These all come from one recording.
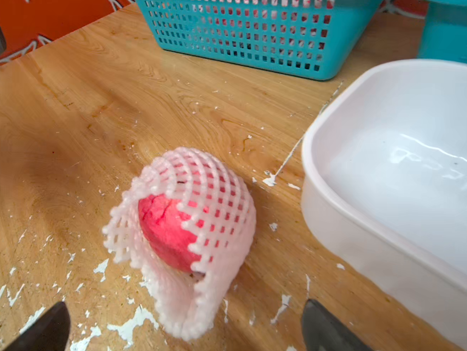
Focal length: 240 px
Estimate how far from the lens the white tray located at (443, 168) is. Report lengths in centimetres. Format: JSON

{"estimate_cm": 23.5}

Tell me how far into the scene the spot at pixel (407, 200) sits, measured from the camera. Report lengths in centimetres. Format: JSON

{"estimate_cm": 21.7}

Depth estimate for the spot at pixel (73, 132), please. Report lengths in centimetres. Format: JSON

{"estimate_cm": 28.0}

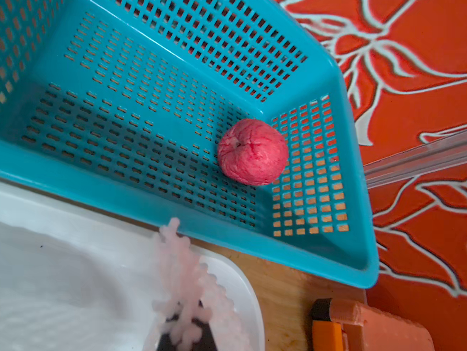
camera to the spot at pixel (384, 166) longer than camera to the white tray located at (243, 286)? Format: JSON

{"estimate": true}

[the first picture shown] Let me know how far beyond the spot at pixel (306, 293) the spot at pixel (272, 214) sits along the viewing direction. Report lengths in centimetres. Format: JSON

{"estimate_cm": 3.6}

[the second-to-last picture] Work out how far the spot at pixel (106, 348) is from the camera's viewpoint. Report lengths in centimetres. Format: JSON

{"estimate_cm": 14.7}

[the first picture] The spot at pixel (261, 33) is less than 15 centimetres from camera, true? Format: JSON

{"estimate": false}

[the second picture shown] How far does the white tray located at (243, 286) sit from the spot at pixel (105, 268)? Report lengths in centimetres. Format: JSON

{"estimate_cm": 11.0}

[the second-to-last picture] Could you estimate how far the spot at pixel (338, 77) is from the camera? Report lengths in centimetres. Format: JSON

{"estimate_cm": 32.7}

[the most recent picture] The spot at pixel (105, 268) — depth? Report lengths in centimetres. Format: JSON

{"estimate_cm": 17.5}

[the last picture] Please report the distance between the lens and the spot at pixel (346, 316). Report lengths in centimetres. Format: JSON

{"estimate_cm": 28.4}

